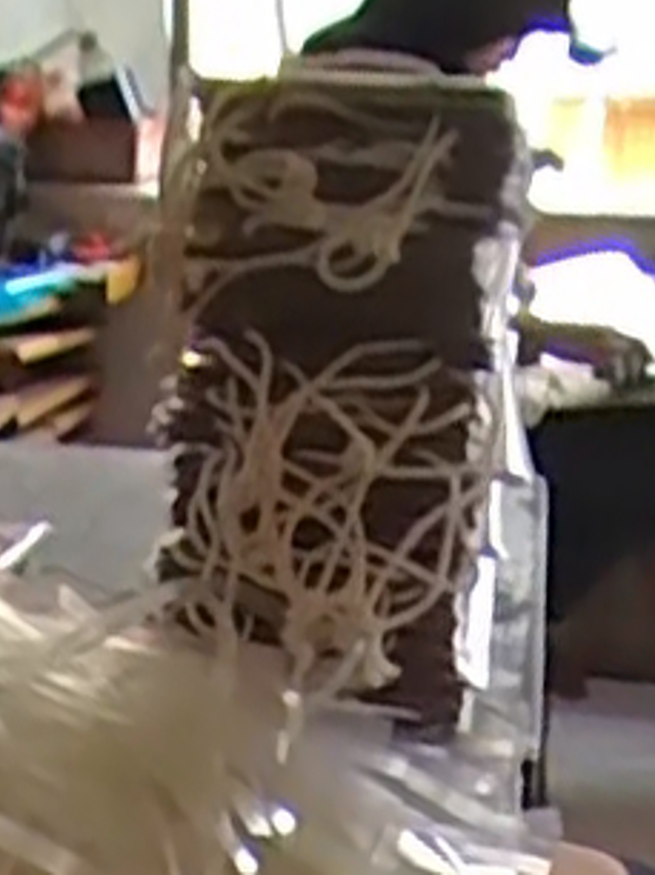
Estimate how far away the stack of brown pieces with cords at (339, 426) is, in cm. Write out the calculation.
Endpoints: (364, 52), (309, 683)
True size ≈ 20.6 cm
Size in pixels = √((364 − 309)² + (683 − 52)²) = 633 px
Focal length ≈ 1700 px
Distance = focal length × true size / size in pixels = 1700 × 20.6 / 633 = 55.3 cm
